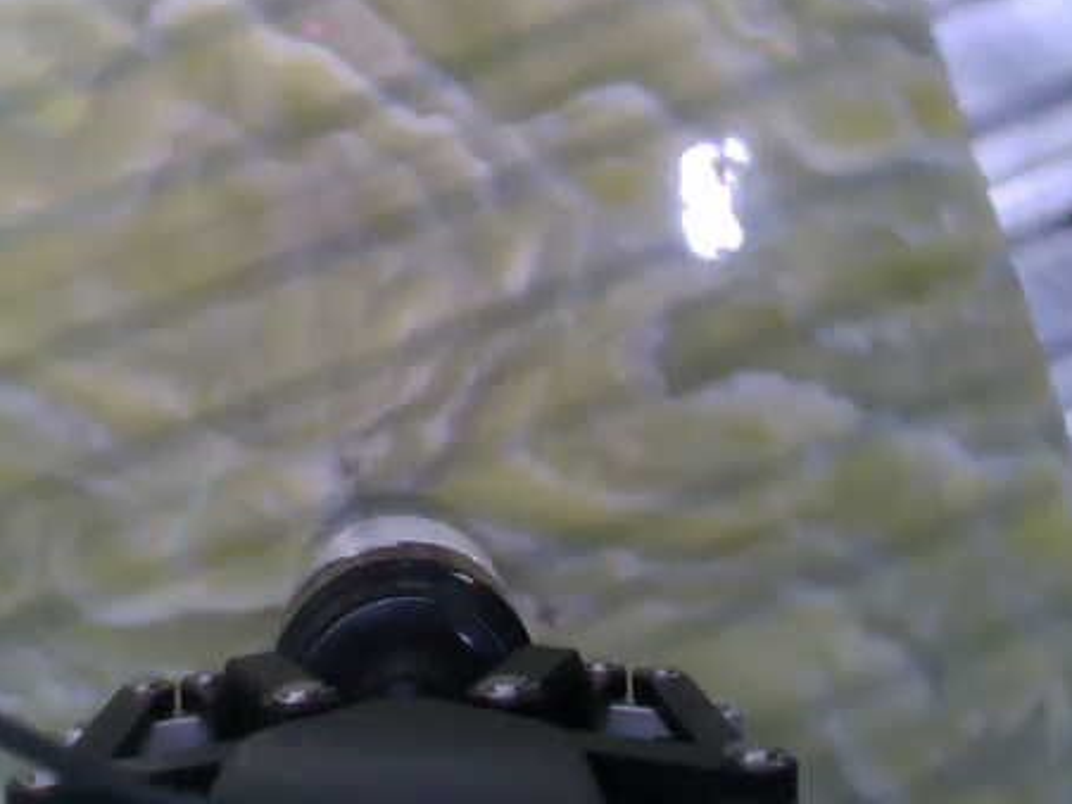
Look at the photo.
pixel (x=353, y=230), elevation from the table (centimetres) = 0.0
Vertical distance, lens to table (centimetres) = 35.1
